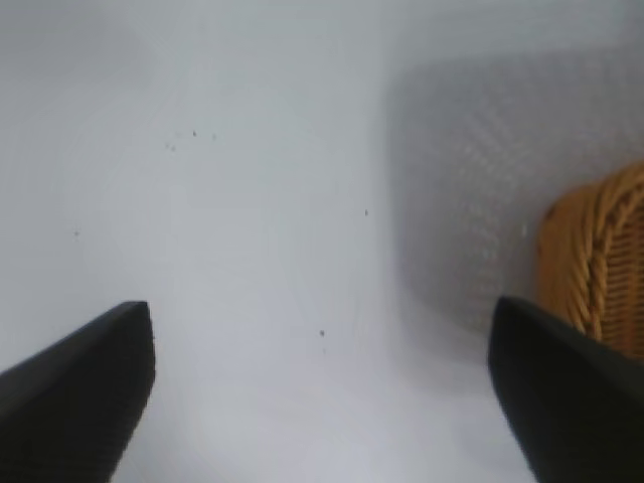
The depth of point [507, 346] is 11.5 cm.
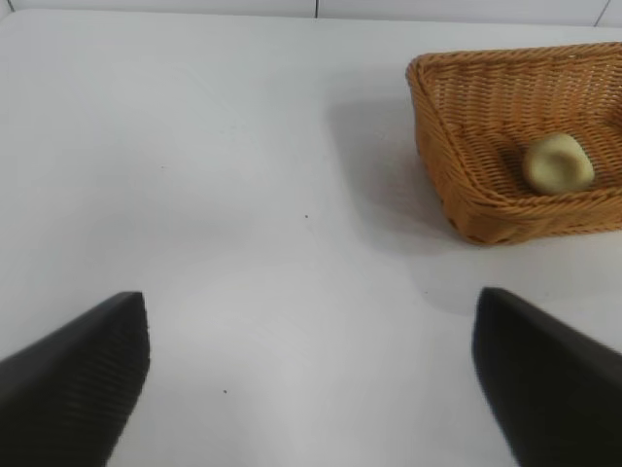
The depth of point [216, 17] is 66.7 cm.
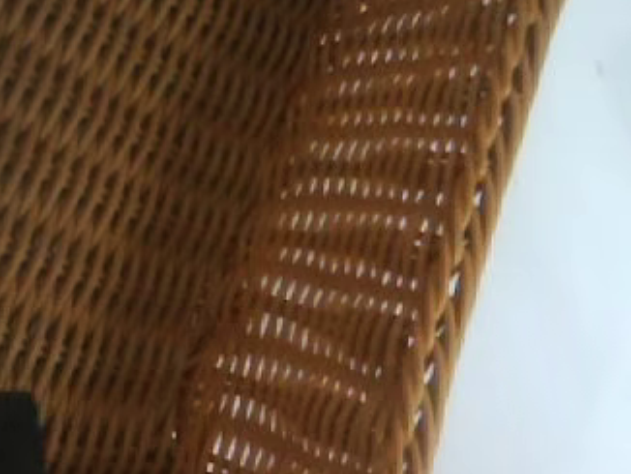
The depth of point [482, 144] is 26.1 cm.
